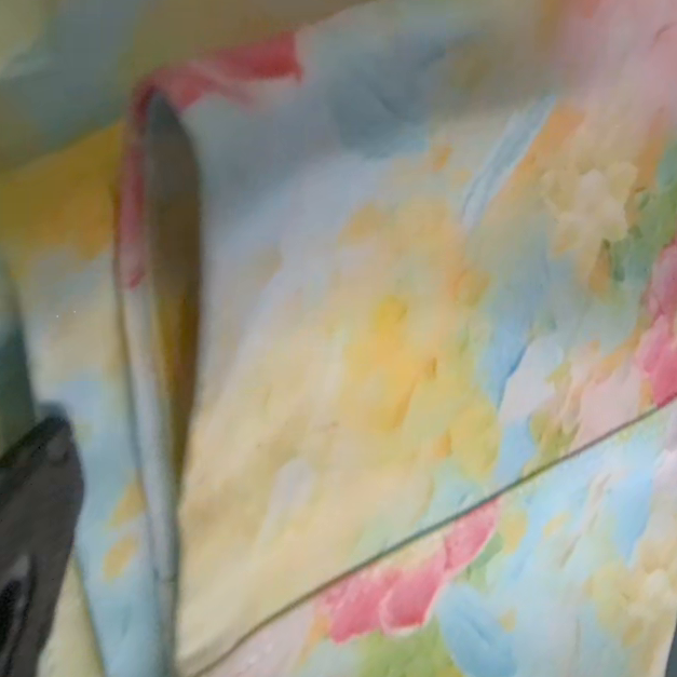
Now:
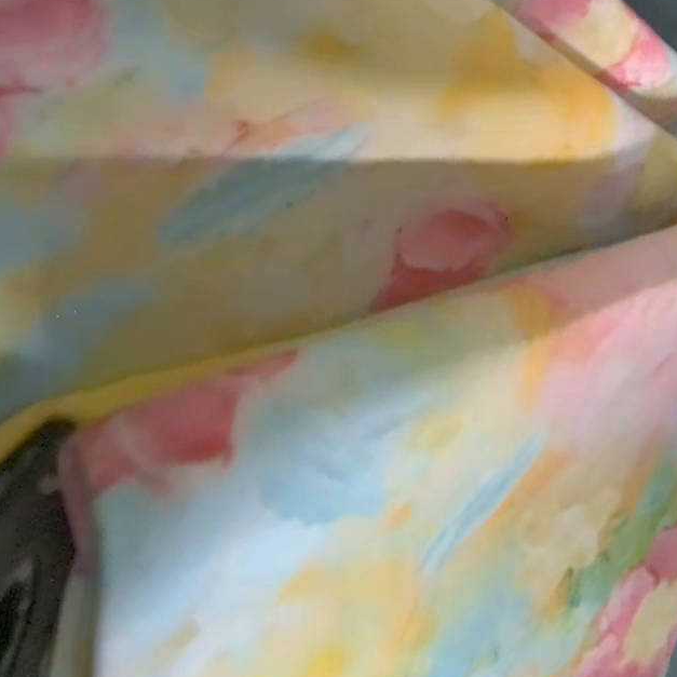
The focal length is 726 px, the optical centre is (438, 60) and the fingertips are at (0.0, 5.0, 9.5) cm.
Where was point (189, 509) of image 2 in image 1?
[273, 121]
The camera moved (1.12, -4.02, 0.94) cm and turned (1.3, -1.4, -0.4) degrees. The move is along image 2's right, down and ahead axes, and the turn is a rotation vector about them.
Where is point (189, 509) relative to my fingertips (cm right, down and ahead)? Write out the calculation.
In image 1: (273, 121)
Lens distortion: small
With the camera's turn undone = (273, 121) rotated by (-1.3, 1.4, 0.4) degrees = (291, 136)
Disparity in y = 136 − 509 = -373 px
Pixels from centre = 136 − 60 = 76 px
Depth = (focal length × move down − pixels from centre × move ahead) ÷ disparity = (726 × (-4.02) − 76 × 0.94) ÷ (-373) = (-2918.52 − 71.44) ÷ (-373) = -2989.96 ÷ (-373) = 8.0 cm
Right of the camera ≈ -2.7 cm
Down from the camera ≈ 4.7 cm
From the fingertips = (right, down, depth) − fingertips = (-2.7, 4.7, 8.0) − (0.0, 5.0, 9.5) = (-2.7, -0.3, -1.5) cm
Would the fingertips close on that exact spot? maybe
